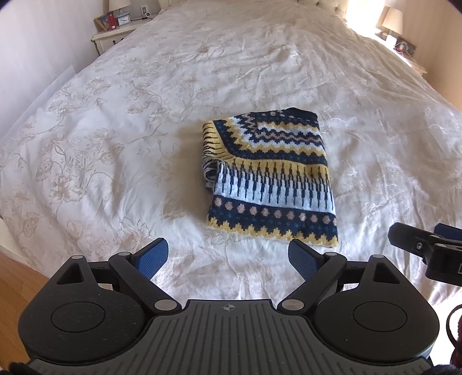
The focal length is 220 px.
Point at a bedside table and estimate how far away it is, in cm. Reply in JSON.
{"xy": [115, 31], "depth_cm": 117.4}
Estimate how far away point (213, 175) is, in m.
0.31
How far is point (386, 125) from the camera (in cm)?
43.5
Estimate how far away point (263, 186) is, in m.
0.30
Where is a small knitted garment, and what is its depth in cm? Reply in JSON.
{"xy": [268, 179], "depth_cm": 30.5}
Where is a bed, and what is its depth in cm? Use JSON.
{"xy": [144, 115], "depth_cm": 44.5}
